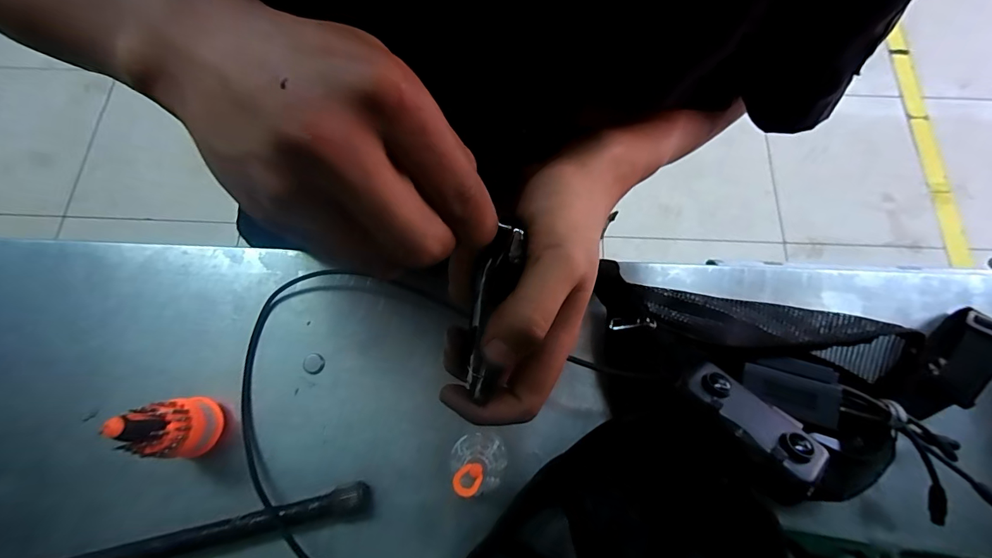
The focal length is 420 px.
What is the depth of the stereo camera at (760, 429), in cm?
30.3
